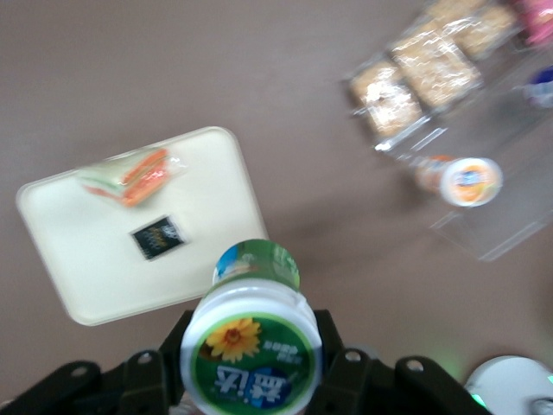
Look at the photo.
**Find the green gum. Give the pixel, then the depth in centimeters.**
x=251, y=354, 12.2cm

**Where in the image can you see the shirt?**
I can't spot any shirt.

**If you measured straight from the surface at x=183, y=213 to the surface at x=470, y=85 with a ruler, what would you get?**
The distance is about 47.5cm.

